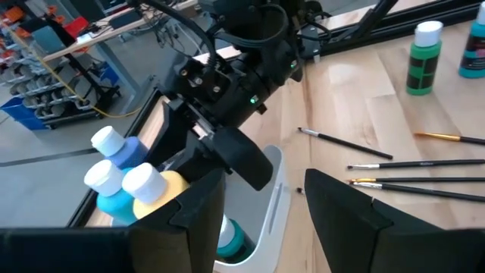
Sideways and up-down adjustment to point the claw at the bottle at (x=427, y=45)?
Right 0.225 m, then up 0.062 m.
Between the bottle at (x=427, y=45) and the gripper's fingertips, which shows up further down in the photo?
The gripper's fingertips.
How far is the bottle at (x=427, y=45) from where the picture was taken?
0.314 m.
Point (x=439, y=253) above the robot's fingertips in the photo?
No.
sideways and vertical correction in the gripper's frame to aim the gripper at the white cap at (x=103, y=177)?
Left 0.134 m, then down 0.050 m.
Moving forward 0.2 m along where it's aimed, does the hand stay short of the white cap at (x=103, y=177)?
No.
